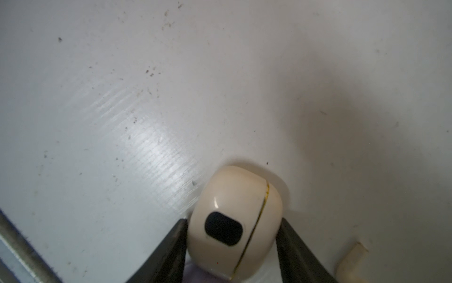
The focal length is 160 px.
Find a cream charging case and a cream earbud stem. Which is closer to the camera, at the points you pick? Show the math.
Cream charging case: at (235, 220), depth ≈ 7.9 cm
Cream earbud stem: at (352, 260), depth ≈ 10.0 cm
Compare the depths: 7.9 < 10.0
Answer: cream charging case
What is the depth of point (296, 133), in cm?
10.1
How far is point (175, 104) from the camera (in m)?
0.097
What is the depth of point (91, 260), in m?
0.098
